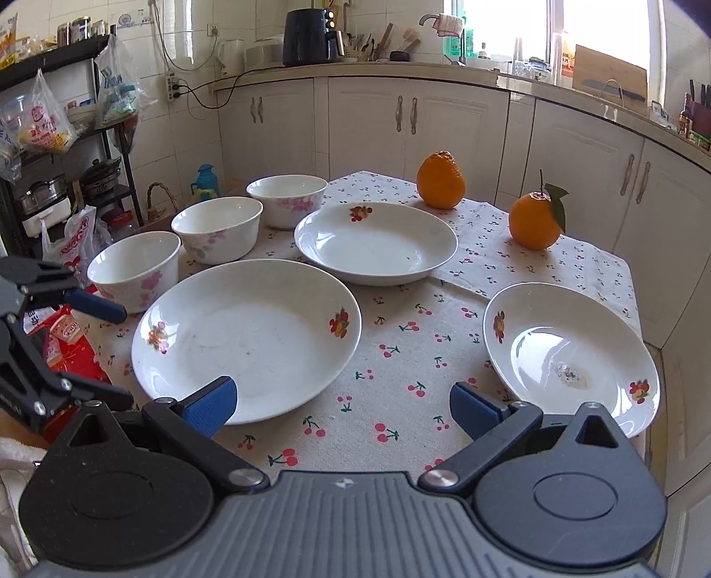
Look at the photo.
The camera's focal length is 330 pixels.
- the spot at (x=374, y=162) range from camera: 1.27 metres.
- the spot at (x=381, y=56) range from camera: 1.37 metres.
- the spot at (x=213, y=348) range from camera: 0.26 metres.
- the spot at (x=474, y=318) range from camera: 0.30 metres.
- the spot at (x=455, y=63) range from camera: 1.10 metres.
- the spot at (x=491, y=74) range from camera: 0.77 metres.
